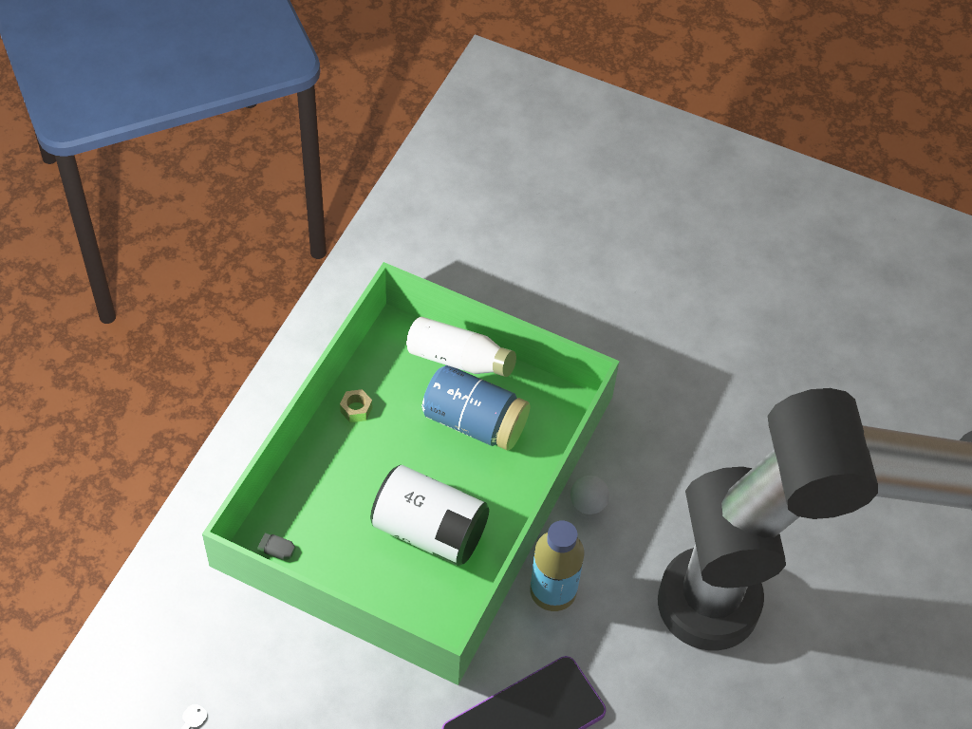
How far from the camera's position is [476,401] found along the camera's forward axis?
1.822m

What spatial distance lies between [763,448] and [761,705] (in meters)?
0.312

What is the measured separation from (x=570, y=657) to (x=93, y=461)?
1177mm

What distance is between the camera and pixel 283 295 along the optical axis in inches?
111.90

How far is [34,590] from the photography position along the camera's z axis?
2.517 metres

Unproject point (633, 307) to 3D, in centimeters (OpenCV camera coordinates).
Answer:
(17.8, -6.9, 198.3)

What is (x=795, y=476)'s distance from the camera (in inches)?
58.10

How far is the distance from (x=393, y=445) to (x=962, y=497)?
63.7cm

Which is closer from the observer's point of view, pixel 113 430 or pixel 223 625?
pixel 223 625

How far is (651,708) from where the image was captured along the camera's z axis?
1700mm

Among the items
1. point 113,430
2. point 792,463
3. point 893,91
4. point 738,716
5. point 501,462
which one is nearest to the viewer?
point 792,463

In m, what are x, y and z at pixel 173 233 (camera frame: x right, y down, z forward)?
(-0.553, -0.231, 2.907)

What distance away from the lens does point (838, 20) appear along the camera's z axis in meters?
3.265

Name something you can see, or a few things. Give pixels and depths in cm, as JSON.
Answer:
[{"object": "nut", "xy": [352, 399], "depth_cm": 188.2}, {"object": "can", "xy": [429, 514], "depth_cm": 173.3}]

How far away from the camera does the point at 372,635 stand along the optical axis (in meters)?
1.708

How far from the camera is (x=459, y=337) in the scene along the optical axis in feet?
6.000

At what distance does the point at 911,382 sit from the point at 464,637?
2.122 feet
